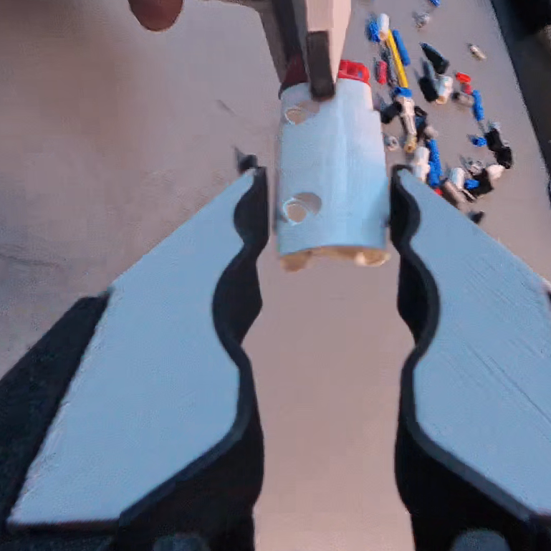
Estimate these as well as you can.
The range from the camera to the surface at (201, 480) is 70 millimetres.
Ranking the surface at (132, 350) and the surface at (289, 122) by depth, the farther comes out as the surface at (289, 122).
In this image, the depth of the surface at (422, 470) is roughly 72 millimetres.
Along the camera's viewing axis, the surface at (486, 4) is 469 millimetres out.
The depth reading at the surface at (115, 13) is 214 millimetres.
